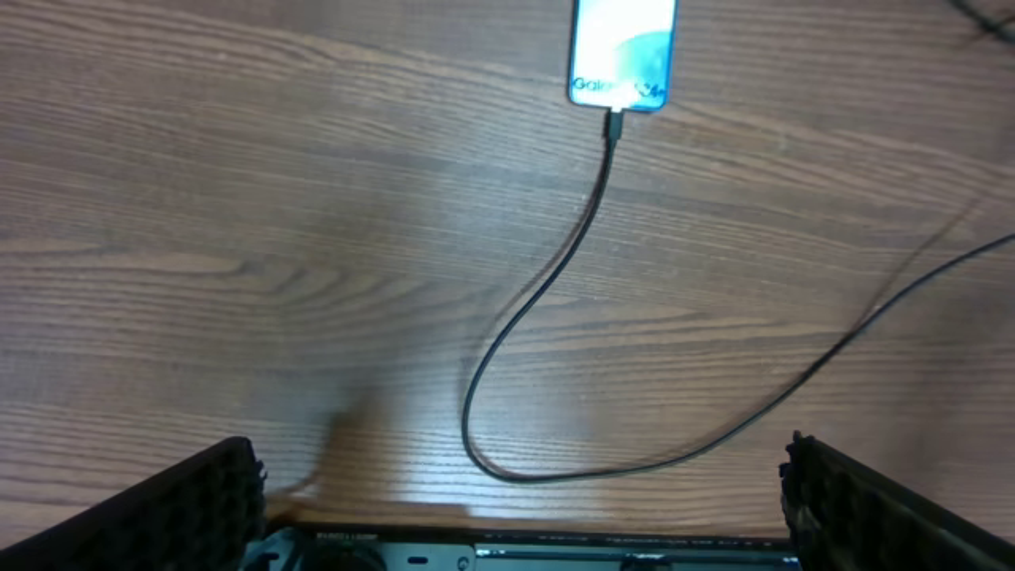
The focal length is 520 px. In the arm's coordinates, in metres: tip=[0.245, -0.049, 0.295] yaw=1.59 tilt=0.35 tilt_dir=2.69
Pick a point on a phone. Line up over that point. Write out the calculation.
Phone: pixel (625, 29)
Spot straight below the gripper: (442, 273)
Error right in the image ≈ 0.133 m
Error up in the image ≈ 0.178 m
Image right, in the arm's axes = (cos(yaw), sin(yaw)) = (cos(1.59), sin(1.59)) = (-0.019, 1.000)
Image up, in the arm's axes = (-sin(yaw), cos(yaw)) = (-1.000, -0.019)
Move = error right × image right + error up × image up = 0.133 × (-0.019, 1.000) + 0.178 × (-1.000, -0.019) = (-0.181, 0.130) m
New position = tip + move = (0.245, -0.049) + (-0.181, 0.130) = (0.064, 0.081) m
Length of the move = √((-0.181)² + 0.130²) = 0.223 m
Lined up before moving (within 0.02 m)? 0.223 ≥ 0.02, so no
